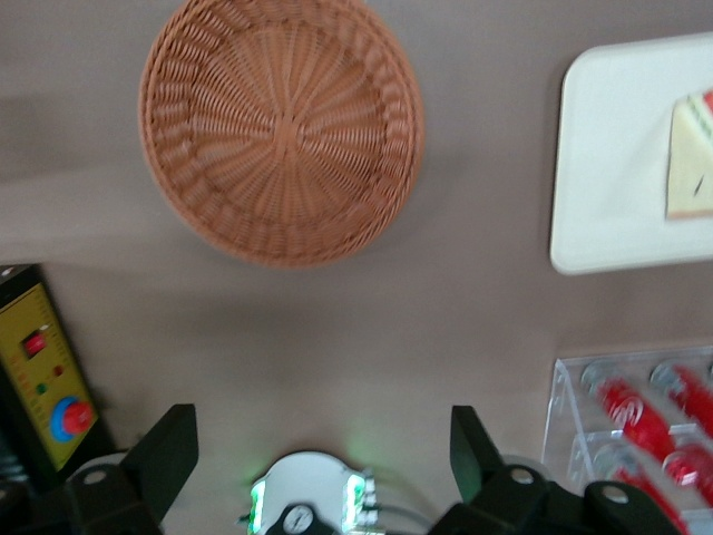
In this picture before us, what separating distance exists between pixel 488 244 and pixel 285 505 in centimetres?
47.1

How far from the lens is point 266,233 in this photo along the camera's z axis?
0.520m

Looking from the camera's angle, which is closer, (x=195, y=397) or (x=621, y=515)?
(x=621, y=515)

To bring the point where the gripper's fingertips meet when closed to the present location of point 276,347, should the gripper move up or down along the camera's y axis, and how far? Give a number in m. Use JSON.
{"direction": "down", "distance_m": 0.054}

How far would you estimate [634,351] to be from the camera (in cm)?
64.3

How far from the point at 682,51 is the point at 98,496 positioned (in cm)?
62.7

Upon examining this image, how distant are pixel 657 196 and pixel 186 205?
0.571 metres

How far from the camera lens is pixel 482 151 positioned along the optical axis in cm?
51.2

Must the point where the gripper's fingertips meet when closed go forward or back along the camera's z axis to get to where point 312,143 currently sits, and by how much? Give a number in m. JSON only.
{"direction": "forward", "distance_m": 0.328}

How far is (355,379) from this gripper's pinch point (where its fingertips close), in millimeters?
500

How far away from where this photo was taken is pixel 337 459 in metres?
0.722

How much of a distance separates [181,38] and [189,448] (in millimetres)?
408

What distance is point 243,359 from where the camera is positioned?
0.631 metres

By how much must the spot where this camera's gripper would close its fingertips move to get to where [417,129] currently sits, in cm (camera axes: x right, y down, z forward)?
(7.1, -20.0, 27.9)

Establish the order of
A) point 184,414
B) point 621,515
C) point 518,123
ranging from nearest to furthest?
point 621,515
point 184,414
point 518,123

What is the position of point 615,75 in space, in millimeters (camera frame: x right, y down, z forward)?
(285, -221, 479)

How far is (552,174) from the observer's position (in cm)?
52.6

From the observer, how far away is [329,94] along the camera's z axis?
0.469 metres

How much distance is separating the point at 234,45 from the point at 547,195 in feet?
1.316

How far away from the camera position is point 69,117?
0.486m

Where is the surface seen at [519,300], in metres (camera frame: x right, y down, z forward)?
(0.223, 0.038, 0.600)

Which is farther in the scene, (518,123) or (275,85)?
(518,123)

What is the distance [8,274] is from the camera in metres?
0.524

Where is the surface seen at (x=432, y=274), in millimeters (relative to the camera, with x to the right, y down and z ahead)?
(98, 2, 580)

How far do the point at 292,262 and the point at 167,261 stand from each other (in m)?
0.181

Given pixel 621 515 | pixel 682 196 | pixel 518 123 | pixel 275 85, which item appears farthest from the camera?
pixel 682 196
